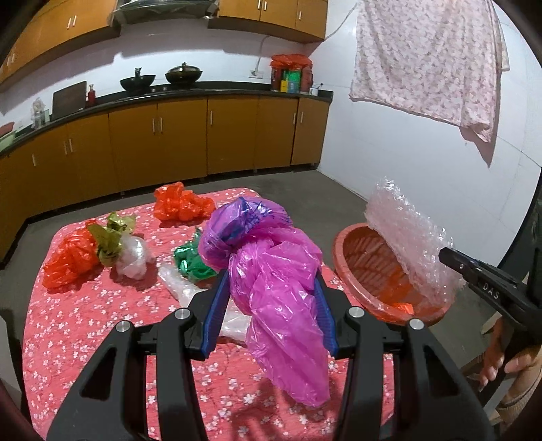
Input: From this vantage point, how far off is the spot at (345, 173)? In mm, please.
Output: 1821 millimetres
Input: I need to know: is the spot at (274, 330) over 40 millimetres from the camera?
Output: Yes
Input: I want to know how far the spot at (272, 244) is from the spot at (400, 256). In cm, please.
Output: 19.1 centimetres
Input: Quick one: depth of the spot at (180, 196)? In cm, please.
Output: 37.0 centimetres
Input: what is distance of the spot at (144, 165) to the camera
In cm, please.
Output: 133.8 centimetres
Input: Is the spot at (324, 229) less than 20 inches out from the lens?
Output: No
